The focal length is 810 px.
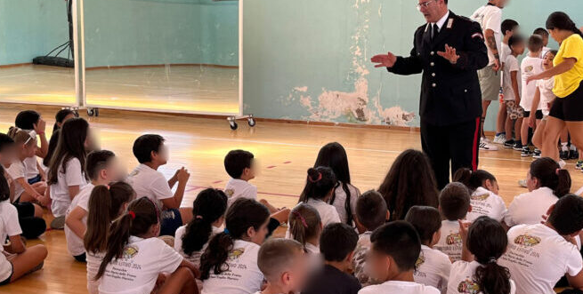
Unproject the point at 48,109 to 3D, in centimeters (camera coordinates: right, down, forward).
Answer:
(-320, -49, 1070)

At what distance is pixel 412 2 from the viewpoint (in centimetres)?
894

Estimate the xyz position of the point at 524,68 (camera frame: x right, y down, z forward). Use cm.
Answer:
(219, -74, 758)

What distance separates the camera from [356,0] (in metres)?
9.20

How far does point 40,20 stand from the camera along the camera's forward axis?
10.4 meters

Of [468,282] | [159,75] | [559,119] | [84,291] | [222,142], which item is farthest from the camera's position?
[159,75]

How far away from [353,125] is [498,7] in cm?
238

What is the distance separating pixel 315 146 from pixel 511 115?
1.99 m

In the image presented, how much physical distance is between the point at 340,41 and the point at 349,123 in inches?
37.6

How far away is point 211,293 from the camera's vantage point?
3177 mm

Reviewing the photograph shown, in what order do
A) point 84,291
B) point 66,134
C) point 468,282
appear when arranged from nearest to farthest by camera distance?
point 468,282
point 84,291
point 66,134

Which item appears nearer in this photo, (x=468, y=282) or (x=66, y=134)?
(x=468, y=282)

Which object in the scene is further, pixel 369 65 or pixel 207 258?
pixel 369 65

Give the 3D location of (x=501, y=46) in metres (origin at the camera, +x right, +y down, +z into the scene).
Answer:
(2.09, -1.00, 8.02)

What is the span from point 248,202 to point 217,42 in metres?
6.41

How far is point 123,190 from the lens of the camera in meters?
3.80

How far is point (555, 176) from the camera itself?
4.11m

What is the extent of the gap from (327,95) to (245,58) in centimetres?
115

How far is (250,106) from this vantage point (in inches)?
392

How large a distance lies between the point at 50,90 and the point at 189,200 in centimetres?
546

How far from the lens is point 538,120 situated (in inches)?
307

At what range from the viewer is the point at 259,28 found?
976cm

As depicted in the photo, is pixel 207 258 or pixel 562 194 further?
pixel 562 194
